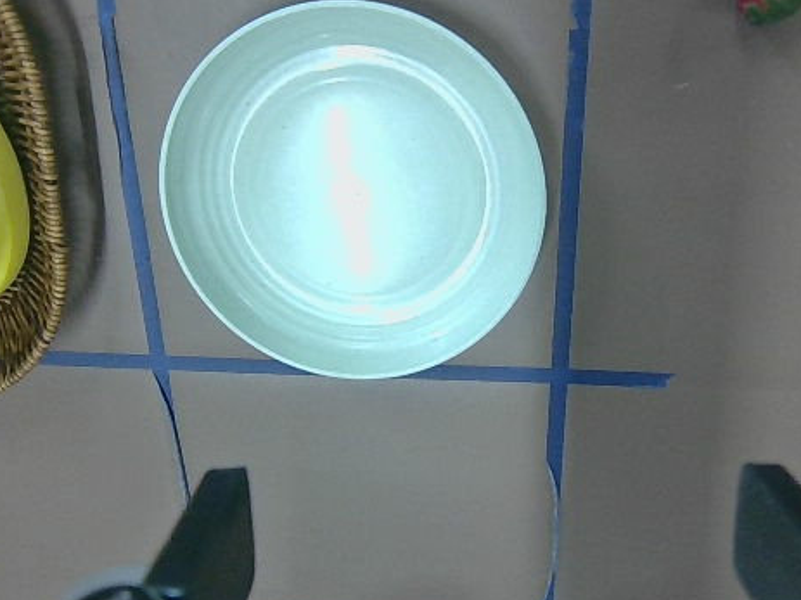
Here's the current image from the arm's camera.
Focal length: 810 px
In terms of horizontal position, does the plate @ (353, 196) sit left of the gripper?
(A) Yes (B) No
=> A
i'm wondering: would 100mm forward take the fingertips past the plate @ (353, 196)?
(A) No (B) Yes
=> A
